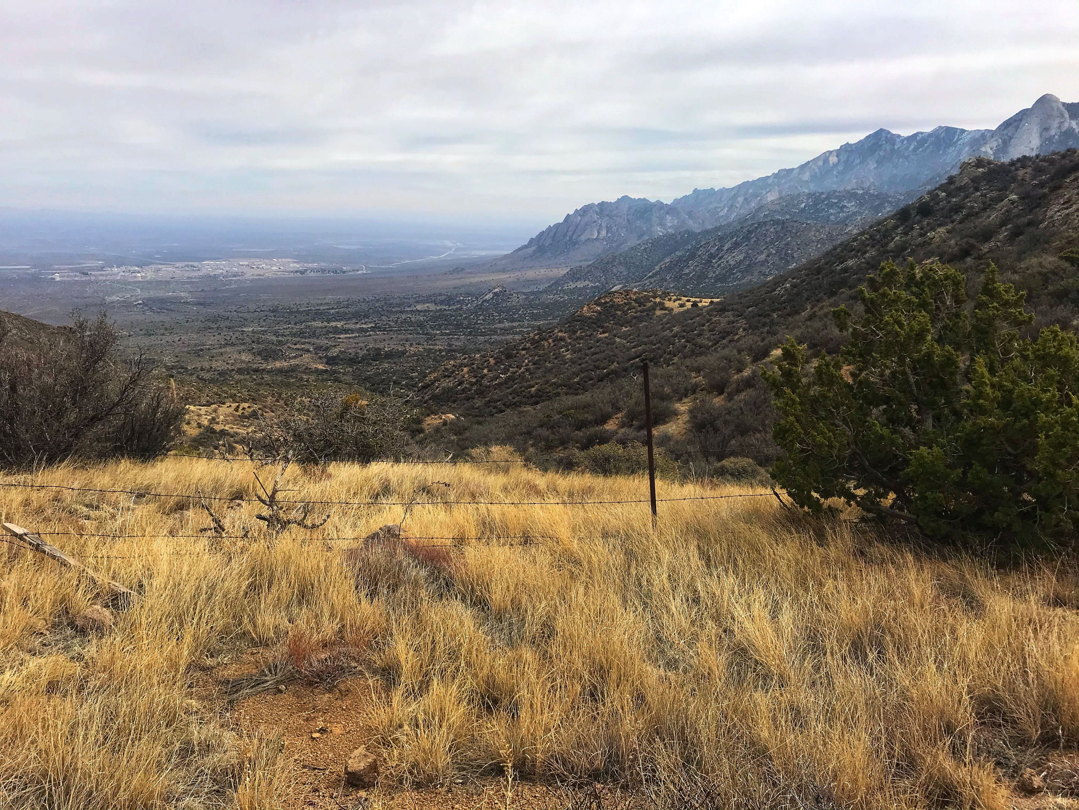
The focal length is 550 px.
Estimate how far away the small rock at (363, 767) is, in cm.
237.3
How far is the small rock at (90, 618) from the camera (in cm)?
346.1
